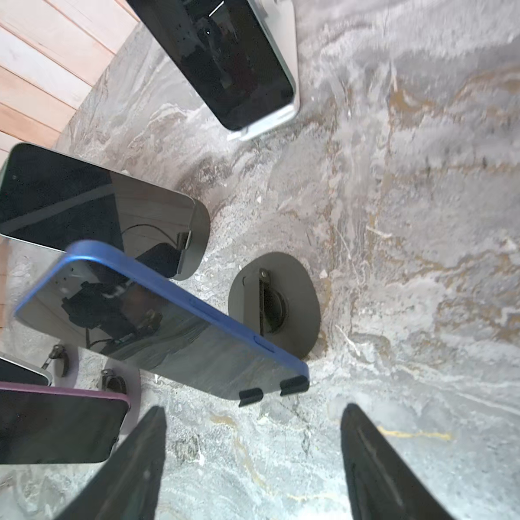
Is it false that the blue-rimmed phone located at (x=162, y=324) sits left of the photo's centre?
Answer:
no
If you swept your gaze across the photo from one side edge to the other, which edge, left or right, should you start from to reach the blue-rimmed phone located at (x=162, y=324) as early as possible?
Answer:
left
